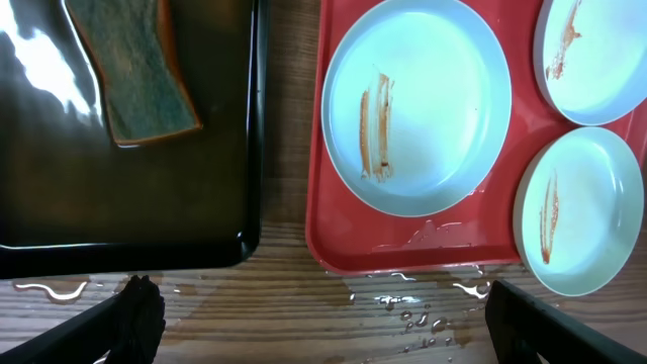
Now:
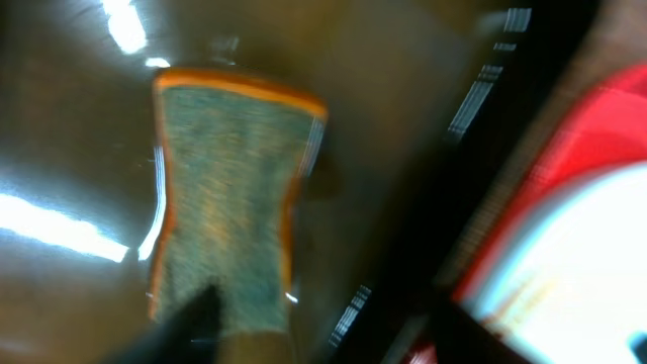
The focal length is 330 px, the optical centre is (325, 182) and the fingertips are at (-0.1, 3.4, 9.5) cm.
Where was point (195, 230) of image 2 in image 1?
[116, 73]
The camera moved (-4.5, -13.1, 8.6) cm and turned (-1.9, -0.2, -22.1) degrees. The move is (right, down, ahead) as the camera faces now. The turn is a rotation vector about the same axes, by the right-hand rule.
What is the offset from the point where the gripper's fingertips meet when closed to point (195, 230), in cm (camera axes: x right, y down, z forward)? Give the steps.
Same point in image 1: (116, 73)
Lens distortion: small
Corrected for the turn = (116, 73) rotated by (1.9, 0.2, 22.1) degrees = (174, -11)
Shift in y = -11 - 230 = -241 px
Pixels from centre = -11 - 182 = -193 px
Depth = (focal length * move down - pixels from centre * move ahead) / shift = (330 * (-13.1) - (-193) * 8.6) / (-241) = (-4323 - (-1659.8)) / (-241) = -2663.2 / (-241) = 11.1 cm
Right of the camera = (x - centre x) * depth / focal length = (195 - 325) * 11.1 / 330 = -4.4 cm
Down from the camera = (y - centre y) * depth / focal length = (230 - 182) * 11.1 / 330 = 1.6 cm
Offset = (right, down, depth) - fingertips = (-4.4, 1.6, 11.1) - (-0.1, 3.4, 9.5) = (-4.3, -1.8, 1.6) cm
If I closed now, would that point be between the fingertips? no
